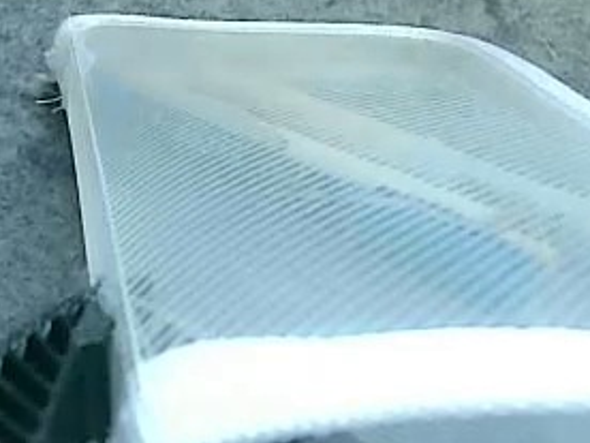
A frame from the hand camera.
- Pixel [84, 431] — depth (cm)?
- 12.0 centimetres
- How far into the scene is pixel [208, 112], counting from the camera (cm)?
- 25.6 centimetres
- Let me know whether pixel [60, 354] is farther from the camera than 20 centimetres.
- no
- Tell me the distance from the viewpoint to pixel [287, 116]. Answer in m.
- 0.257 metres
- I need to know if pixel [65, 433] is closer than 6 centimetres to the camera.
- no
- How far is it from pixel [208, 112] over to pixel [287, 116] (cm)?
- 2.1 centimetres
